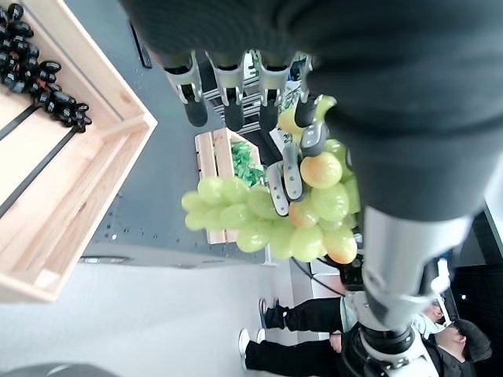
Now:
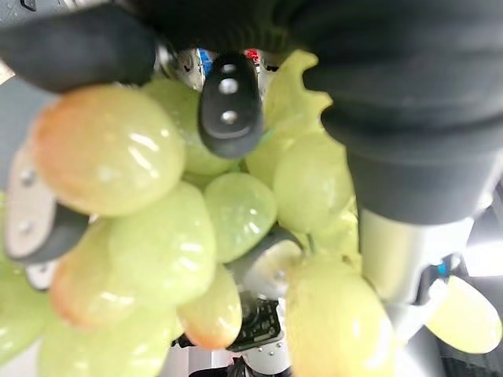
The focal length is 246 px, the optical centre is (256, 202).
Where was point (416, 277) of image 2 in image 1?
on the gripper
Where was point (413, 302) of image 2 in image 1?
on the gripper
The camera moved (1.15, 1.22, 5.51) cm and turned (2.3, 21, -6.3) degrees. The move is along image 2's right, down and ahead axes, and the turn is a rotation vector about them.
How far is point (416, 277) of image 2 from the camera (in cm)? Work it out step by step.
Same point in image 1: it moves with the camera, so can't triangulate
Depth by eye ≈ 7.0 cm
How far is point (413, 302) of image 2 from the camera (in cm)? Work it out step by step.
Same point in image 1: it moves with the camera, so can't triangulate
Depth by eye ≈ 7.7 cm
